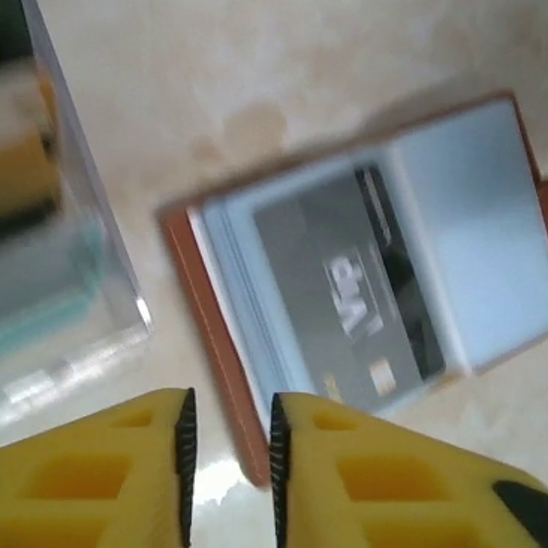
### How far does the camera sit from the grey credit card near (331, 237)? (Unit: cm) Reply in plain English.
The grey credit card near (331, 237) sits 21.0 centimeters from the camera.

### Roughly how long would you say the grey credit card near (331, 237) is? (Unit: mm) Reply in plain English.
The object referred to as the grey credit card near (331, 237) is roughly 84 millimeters long.

